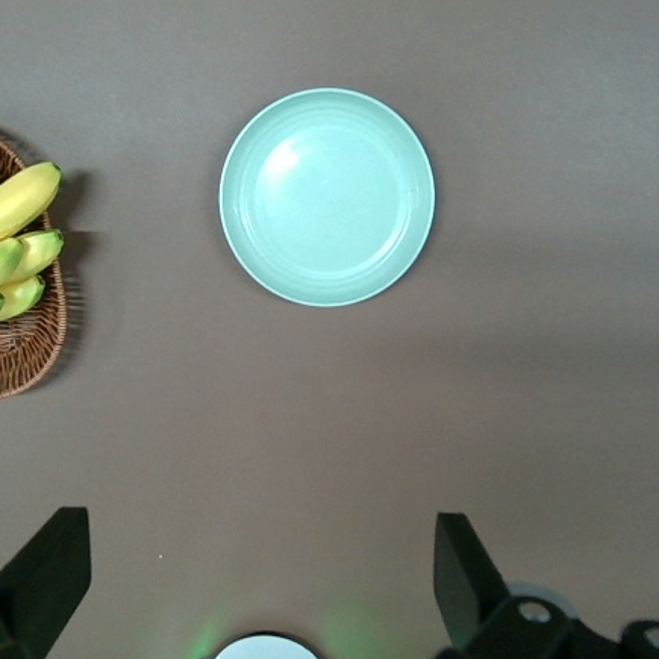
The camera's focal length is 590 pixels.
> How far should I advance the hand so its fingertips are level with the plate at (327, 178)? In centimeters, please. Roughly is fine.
41 centimetres
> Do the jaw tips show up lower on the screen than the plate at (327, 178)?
Yes
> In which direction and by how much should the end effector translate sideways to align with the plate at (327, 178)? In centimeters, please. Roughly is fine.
Right: 4 centimetres
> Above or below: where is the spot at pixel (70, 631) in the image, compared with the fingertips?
Below
